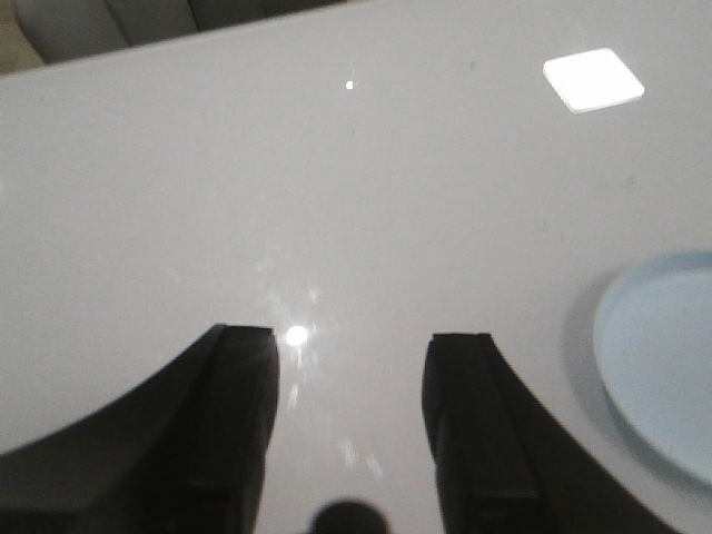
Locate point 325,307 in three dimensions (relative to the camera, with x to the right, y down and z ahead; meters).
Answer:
(-0.025, 0.052, 0.434)

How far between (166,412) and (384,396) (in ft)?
1.047

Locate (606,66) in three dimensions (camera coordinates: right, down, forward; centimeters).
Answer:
(25.8, -18.2, 56.8)

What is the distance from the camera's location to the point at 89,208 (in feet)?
1.742

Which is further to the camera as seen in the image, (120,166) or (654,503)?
(120,166)

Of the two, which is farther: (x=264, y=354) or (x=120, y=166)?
(x=120, y=166)

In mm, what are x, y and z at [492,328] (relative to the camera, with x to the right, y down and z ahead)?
(100, 64, 405)

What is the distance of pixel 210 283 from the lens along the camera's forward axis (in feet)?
1.512

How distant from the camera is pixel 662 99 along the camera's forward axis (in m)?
0.529

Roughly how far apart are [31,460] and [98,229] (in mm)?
490

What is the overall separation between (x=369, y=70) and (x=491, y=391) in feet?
1.838

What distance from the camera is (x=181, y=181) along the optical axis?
0.538 meters

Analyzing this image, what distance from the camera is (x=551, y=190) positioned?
0.478 m

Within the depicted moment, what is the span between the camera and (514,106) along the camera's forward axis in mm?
548

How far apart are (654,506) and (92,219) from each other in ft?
1.648

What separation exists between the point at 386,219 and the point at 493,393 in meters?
0.389

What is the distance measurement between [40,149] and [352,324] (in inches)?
16.17

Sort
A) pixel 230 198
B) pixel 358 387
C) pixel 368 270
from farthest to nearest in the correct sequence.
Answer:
pixel 230 198 → pixel 368 270 → pixel 358 387

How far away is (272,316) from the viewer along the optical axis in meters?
0.434

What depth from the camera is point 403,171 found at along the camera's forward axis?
51.2 centimetres

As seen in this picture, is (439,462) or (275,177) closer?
(439,462)

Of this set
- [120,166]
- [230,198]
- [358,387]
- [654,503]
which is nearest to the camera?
[654,503]

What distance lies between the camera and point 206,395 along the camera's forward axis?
0.305 ft
